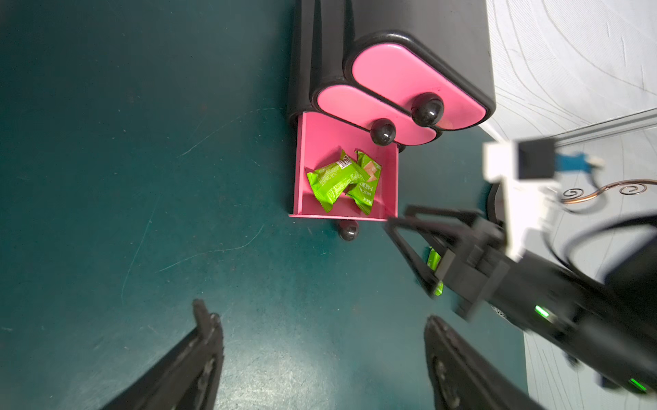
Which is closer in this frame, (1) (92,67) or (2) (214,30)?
(1) (92,67)

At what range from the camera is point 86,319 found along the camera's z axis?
0.613 ft

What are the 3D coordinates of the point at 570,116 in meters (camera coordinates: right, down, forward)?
(0.657, -0.207, 0.612)

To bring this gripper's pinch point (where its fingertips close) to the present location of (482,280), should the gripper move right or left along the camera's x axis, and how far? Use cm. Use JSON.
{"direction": "right", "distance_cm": 12.5}

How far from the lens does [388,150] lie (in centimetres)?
36.1

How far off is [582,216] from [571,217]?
0.022 metres

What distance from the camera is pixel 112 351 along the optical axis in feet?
0.634

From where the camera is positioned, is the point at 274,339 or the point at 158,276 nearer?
the point at 158,276

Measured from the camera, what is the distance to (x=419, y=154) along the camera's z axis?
1.546 feet

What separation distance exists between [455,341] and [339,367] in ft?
0.952

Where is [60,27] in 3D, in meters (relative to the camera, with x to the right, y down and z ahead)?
(-0.230, -0.140, 0.198)

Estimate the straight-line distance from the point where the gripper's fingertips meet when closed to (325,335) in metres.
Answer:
0.239

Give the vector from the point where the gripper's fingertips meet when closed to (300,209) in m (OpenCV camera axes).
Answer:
(-0.029, -0.039, 0.181)

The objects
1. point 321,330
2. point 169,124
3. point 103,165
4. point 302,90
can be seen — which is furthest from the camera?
point 321,330

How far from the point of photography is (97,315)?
0.191 metres

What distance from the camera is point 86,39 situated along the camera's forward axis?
206 mm

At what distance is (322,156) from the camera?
1.054 ft

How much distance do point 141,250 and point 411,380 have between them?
1.415 ft

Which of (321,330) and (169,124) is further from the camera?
(321,330)

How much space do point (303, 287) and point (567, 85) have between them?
28.51 inches

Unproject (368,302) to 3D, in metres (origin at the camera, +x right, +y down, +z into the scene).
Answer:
(0.066, 0.148, 0.351)

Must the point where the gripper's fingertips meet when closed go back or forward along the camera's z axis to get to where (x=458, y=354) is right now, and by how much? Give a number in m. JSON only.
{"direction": "back", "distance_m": 0.021}

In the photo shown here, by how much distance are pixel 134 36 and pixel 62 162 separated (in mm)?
132

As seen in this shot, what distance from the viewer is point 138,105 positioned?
221 mm

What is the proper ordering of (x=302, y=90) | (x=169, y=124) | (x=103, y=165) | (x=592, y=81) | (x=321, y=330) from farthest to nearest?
(x=592, y=81) > (x=321, y=330) > (x=302, y=90) > (x=169, y=124) > (x=103, y=165)

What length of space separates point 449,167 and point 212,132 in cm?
49.7

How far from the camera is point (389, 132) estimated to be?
263 millimetres
